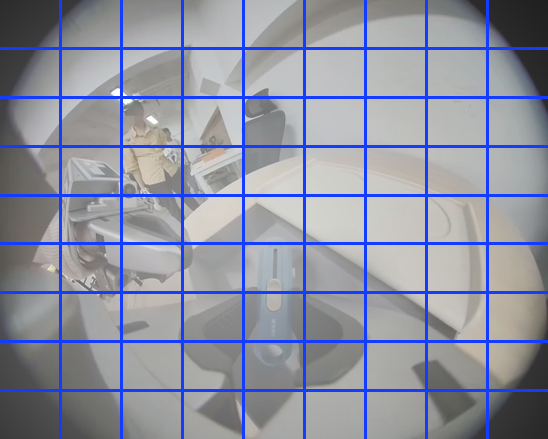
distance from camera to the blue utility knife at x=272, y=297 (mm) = 97
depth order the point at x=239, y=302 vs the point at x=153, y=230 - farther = point at x=153, y=230
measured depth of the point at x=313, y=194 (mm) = 151
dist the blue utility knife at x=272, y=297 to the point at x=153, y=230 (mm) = 144
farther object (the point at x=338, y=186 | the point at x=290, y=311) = point at x=338, y=186
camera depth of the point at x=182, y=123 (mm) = 3906
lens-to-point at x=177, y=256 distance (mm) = 83
